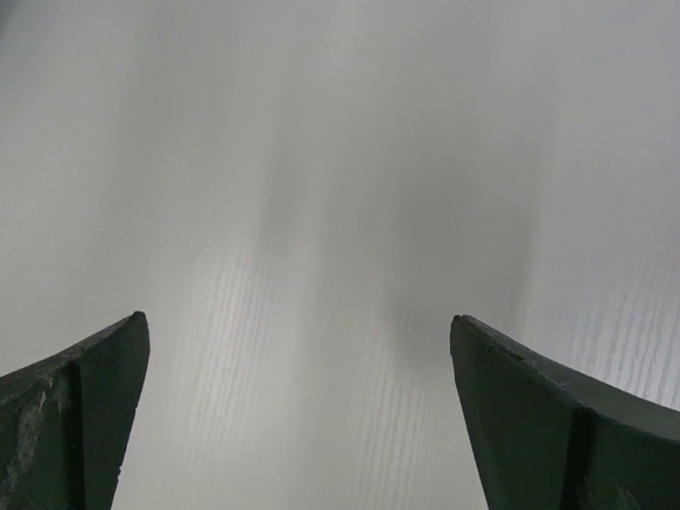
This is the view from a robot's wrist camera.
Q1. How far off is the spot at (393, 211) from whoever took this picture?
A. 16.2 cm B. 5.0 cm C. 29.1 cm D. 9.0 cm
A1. C

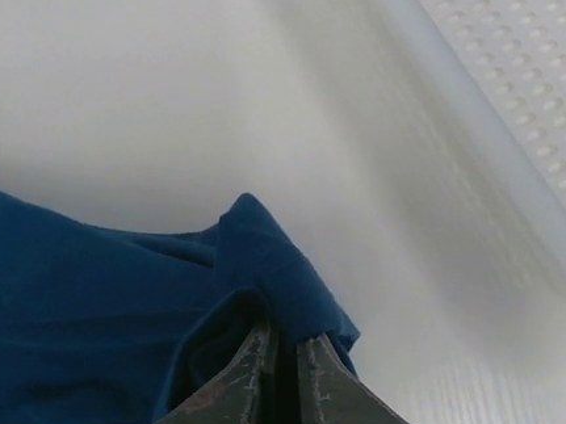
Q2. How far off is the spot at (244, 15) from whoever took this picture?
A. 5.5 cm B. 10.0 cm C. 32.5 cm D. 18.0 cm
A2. C

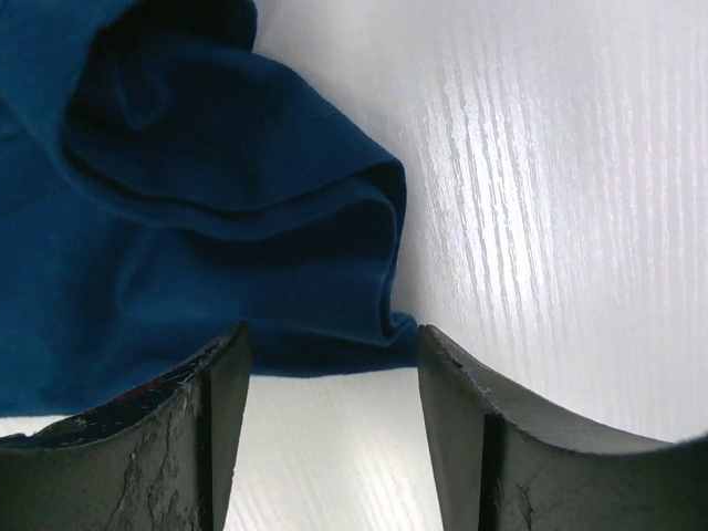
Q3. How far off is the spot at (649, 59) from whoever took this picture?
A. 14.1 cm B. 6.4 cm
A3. A

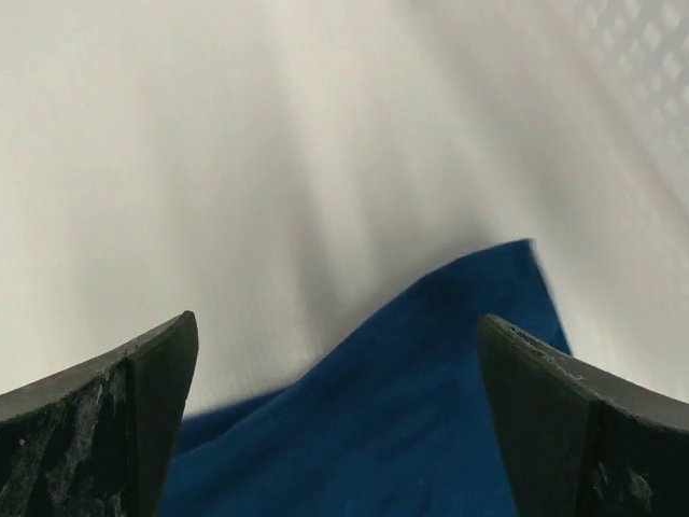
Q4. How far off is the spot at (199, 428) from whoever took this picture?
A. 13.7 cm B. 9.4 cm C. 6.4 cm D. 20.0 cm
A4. D

